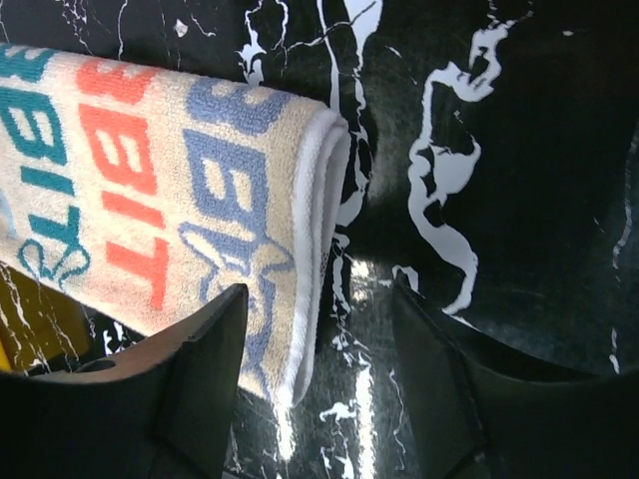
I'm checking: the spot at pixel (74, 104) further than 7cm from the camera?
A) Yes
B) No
A
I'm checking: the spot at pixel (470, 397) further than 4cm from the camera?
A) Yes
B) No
A
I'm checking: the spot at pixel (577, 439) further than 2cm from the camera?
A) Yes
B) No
A
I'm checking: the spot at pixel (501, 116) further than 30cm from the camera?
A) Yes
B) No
B
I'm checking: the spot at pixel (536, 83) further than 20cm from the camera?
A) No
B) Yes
A
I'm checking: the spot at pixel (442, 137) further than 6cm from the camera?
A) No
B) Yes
B
